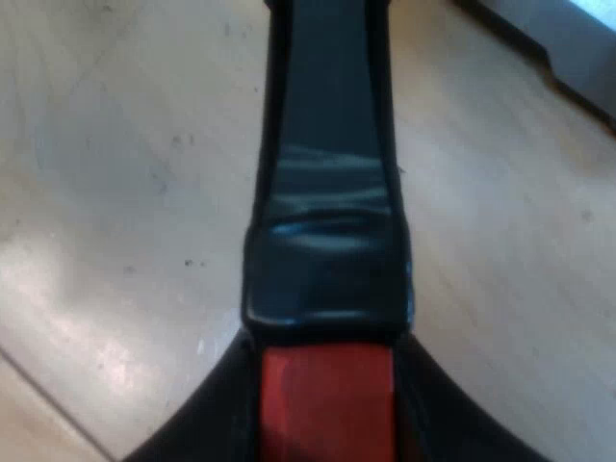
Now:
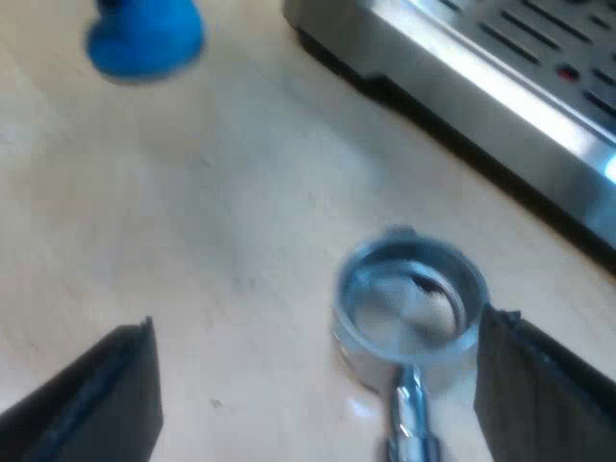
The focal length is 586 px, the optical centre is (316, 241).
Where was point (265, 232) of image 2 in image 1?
[192, 95]
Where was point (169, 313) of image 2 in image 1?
[121, 196]
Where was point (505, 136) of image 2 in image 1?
out of view
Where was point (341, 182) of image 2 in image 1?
[258, 21]
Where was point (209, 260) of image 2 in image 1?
[144, 135]
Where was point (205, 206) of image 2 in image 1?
[125, 77]
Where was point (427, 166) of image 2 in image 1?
out of view
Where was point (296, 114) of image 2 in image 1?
out of view
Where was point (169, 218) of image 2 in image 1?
[93, 98]
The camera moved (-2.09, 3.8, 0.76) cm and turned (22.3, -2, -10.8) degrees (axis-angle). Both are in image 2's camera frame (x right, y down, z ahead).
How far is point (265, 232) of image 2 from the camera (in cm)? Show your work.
Same point in image 1: (192, 95)
Lens distortion: small
With the camera's turn undone = (192, 95) rotated by (-22.3, 2, 10.8) degrees = (224, 307)
Shift in y = 307 - 232 = 75 px
Pixels from centre = 307 - 241 = 66 px
Depth = (focal length * move down - pixels from centre * move ahead) / shift = (586 * 3.8 - 66 * 0.76) / 75 = (2226.8 - 50.16) / 75 = 2176.64 / 75 = 29.0 cm
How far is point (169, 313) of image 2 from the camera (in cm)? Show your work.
Same point in image 1: (121, 196)
Lens distortion: small
With the camera's turn undone = (121, 196) rotated by (-22.3, 2, 10.8) degrees = (127, 392)
Shift in y = 392 - 313 = 79 px
Pixels from centre = 392 - 241 = 151 px
Depth = (focal length * move down - pixels from centre * move ahead) / shift = (586 * 3.8 - 151 * 0.76) / 79 = (2226.8 - 114.76) / 79 = 2112.04 / 79 = 26.7 cm
